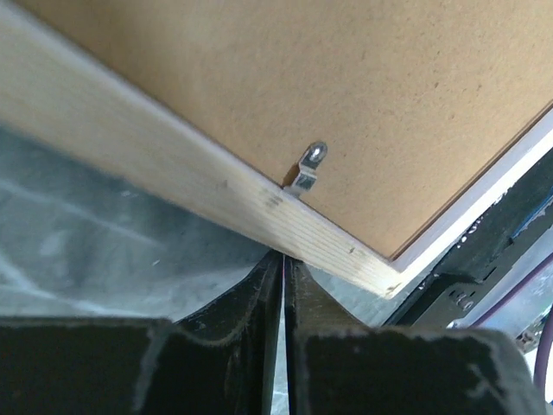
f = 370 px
- Does the spot at (123, 336) appear deeper in the image than the spot at (134, 104)?
- No.
- How far is the spot at (318, 156) away from the spot at (123, 336)?
- 9.4 centimetres.
- How far off is the spot at (143, 53) from whoever took this picture?
- 8.2 centimetres.
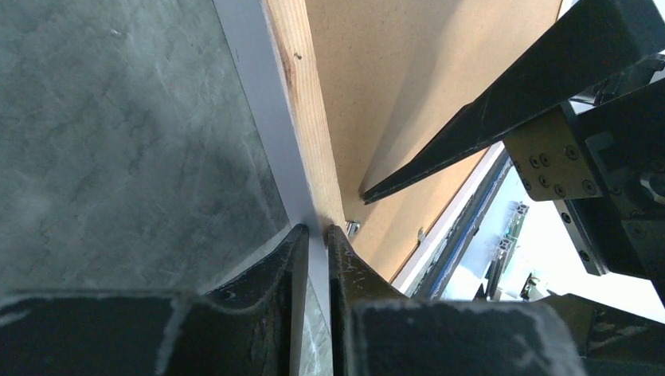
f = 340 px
- Does the spot at (98, 189) appear deeper in the image than the spot at (254, 228)?
- No.
- How far is the spot at (594, 140) away from the spot at (290, 131)?
- 11.7 centimetres.
- How far off is the spot at (594, 140) from whoever took this picture?
- 13.1 centimetres.
